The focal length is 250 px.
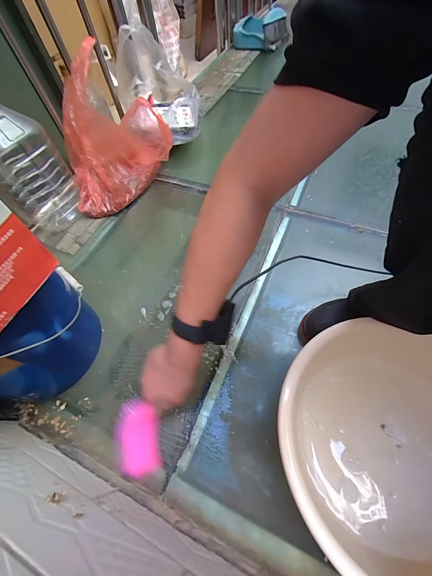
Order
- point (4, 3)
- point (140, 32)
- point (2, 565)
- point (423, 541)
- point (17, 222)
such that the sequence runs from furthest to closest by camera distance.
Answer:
point (140, 32) → point (4, 3) → point (423, 541) → point (17, 222) → point (2, 565)

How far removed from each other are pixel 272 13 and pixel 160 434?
1.921 meters

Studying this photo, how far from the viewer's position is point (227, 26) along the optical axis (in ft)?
4.546

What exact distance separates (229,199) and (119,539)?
38.9 cm

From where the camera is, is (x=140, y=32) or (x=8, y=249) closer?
(x=8, y=249)

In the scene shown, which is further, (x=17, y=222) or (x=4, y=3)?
(x=4, y=3)

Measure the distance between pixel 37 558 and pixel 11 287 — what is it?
24.2 cm

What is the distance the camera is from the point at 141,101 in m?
0.633

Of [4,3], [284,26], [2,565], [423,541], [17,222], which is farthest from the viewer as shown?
[284,26]

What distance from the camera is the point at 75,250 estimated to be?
2.271ft

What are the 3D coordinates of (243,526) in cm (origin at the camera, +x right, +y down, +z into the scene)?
(4.1, 35.8, 37.8)

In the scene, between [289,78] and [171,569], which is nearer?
[289,78]

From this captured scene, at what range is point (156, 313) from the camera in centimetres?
56.9

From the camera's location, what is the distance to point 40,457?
377mm

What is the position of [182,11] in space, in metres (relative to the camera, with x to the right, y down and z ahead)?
(-0.267, -2.204, 2.004)

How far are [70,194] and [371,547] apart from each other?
1.007 metres

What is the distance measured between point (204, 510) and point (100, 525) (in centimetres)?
17.1

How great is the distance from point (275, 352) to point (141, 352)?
0.905 ft

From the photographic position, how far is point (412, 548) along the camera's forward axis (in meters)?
0.331

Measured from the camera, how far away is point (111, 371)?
1.671ft

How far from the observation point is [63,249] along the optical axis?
0.693 metres

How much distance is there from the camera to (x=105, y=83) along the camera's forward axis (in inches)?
37.16

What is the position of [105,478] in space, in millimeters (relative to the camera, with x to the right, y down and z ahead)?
(-181, 313, 414)
